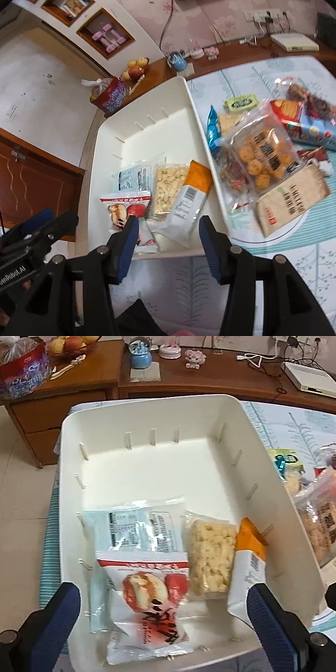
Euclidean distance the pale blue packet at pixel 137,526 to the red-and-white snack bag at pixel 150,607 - 10.1 cm
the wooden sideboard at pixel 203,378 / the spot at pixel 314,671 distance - 111.9 cm
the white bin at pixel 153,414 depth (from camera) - 34.8 cm
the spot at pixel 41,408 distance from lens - 84.2 cm
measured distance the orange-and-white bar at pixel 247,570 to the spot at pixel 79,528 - 19.8 cm
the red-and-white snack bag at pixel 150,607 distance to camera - 21.0 cm
